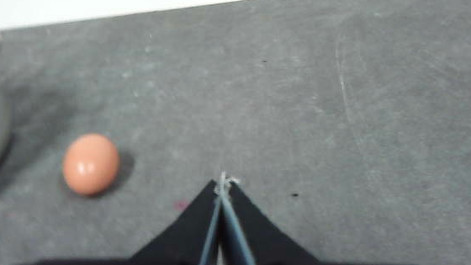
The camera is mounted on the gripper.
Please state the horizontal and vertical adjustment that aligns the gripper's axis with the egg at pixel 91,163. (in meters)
0.107 meters left, 0.074 meters down
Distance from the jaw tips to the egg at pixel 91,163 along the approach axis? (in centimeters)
approximately 15.5 centimeters
